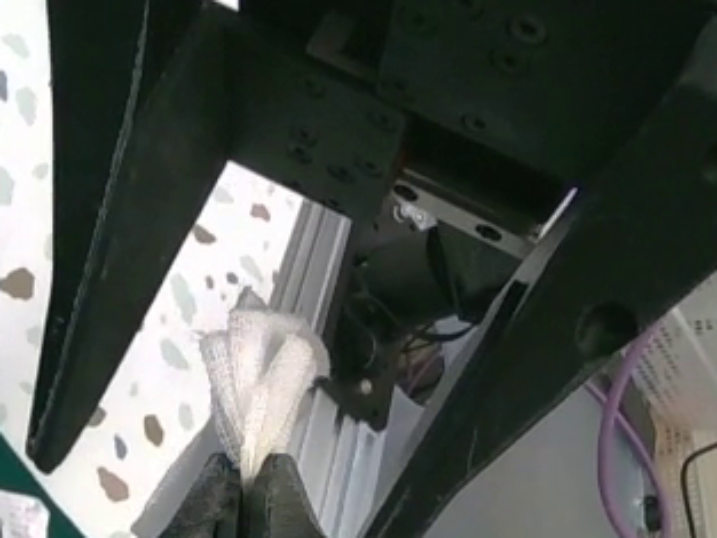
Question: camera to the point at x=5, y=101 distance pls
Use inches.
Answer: 16.6in

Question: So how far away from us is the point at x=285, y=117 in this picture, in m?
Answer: 0.178m

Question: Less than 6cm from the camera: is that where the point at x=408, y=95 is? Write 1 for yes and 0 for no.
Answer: 0

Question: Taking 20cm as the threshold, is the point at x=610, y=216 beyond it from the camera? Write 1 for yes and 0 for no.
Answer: 0

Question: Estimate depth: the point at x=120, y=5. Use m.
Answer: 0.132m

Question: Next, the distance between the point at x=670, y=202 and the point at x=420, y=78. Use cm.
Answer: 4.6cm

